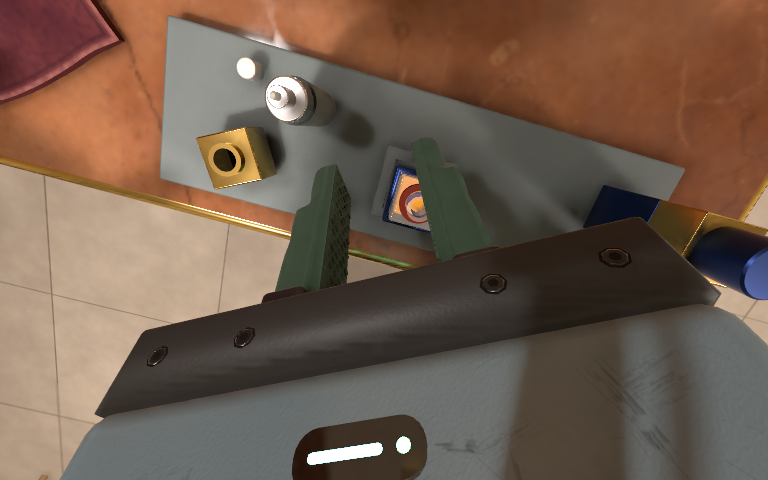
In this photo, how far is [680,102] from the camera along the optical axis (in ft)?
0.76

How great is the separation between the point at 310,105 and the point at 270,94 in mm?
27

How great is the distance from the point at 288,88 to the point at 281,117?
14 millimetres

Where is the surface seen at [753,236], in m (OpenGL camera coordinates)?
(0.165, 0.002, -0.147)

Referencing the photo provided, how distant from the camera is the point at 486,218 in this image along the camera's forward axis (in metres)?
0.25

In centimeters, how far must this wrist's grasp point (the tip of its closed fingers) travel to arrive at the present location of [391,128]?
9.4

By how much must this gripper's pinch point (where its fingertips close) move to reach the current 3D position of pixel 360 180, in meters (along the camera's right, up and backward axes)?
(-0.015, 0.013, -0.093)

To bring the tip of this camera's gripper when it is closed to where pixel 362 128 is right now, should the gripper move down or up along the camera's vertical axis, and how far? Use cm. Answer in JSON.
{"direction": "up", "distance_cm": 4.7}

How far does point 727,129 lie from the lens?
23.5 cm

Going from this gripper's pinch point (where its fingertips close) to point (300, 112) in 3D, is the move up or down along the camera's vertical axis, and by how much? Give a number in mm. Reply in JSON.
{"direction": "up", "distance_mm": 31}

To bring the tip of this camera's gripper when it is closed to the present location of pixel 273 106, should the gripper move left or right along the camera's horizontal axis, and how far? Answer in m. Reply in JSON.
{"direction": "left", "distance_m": 0.048}

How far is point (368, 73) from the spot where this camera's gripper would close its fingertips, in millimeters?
118

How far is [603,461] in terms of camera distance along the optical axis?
37 mm

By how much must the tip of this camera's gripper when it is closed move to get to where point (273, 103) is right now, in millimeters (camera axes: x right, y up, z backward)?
(-48, 30, 2)

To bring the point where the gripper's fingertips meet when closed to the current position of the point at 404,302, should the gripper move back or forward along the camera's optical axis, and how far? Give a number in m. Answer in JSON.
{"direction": "back", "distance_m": 0.087}

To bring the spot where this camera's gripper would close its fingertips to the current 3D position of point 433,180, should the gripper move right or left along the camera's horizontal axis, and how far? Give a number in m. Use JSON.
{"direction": "right", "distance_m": 0.019}

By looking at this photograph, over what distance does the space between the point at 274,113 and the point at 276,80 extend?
15 millimetres

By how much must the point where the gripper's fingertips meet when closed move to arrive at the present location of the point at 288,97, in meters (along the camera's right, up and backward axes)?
(-0.041, 0.033, 0.003)

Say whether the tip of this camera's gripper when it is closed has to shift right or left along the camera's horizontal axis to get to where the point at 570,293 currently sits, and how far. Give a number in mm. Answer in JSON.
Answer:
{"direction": "right", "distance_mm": 33}

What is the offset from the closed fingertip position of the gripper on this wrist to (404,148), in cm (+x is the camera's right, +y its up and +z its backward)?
(1.7, 3.4, -8.4)
